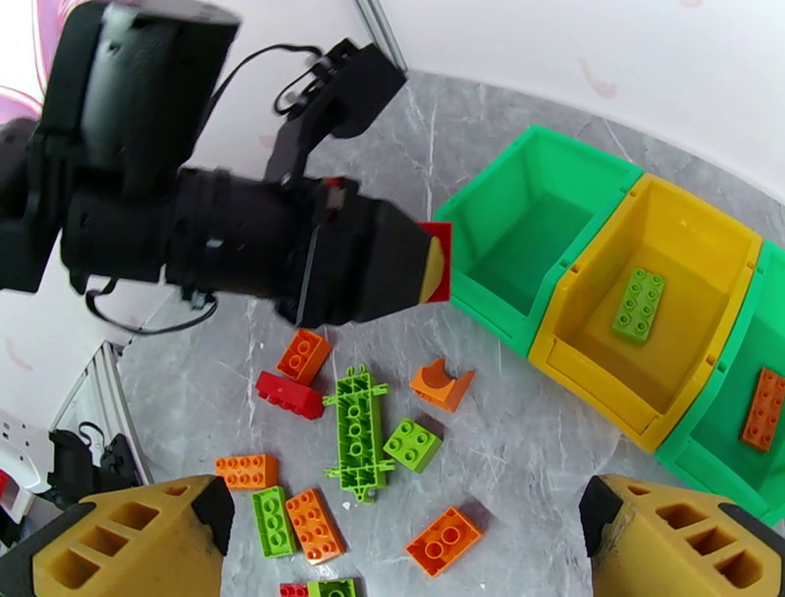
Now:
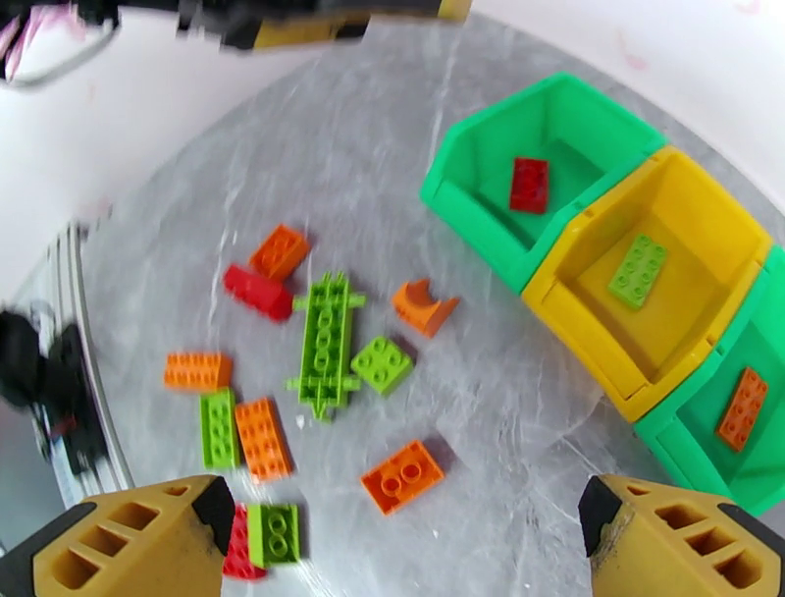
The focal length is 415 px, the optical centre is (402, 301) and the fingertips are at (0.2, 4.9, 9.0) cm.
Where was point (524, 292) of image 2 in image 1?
[530, 354]
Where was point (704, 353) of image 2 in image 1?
[706, 374]
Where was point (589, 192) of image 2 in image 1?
[575, 245]
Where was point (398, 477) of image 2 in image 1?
[439, 541]
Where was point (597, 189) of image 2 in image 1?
[582, 240]
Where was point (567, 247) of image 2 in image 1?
[561, 305]
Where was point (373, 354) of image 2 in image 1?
[401, 436]
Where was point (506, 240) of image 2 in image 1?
[506, 308]
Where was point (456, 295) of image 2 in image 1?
[471, 367]
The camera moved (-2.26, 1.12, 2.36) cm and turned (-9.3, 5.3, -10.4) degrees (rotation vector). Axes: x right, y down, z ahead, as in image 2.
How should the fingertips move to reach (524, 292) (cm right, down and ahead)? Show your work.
In image 1: (530, 354)
Lens distortion: small
With the camera's turn undone = (530, 354) rotated by (9.3, -5.3, 10.4) degrees = (483, 304)
Shift in x = 483 − 524 = -41 px
Pixels from centre = 483 − 402 = 81 px
Depth = (focal length × move right − pixels from centre × move ahead) ÷ shift = (415 × (-2.26) − 81 × 2.36) ÷ (-41) = (-937.9 − 191.16) ÷ (-41) = -1129.06 ÷ (-41) = 27.5 cm
Right of the camera ≈ 8.4 cm
Down from the camera ≈ -0.6 cm
From the fingertips = (right, down, depth) − fingertips = (8.4, -0.6, 27.5) − (0.2, 4.9, 9.0) = (8.2, -5.5, 18.5) cm
Would the fingertips close on that exact spot? no
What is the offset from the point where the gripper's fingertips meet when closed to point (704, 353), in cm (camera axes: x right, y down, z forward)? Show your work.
In image 1: (706, 374)
Lens distortion: too large to triangulate
Estimated depth ≈ 19.0 cm
Right of the camera ≈ 17.8 cm
Down from the camera ≈ 3.1 cm
From the fingertips = (right, down, depth) − fingertips = (17.8, 3.1, 19.0) − (0.2, 4.9, 9.0) = (17.6, -1.8, 10.0) cm
Would the fingertips close on that exact spot? no
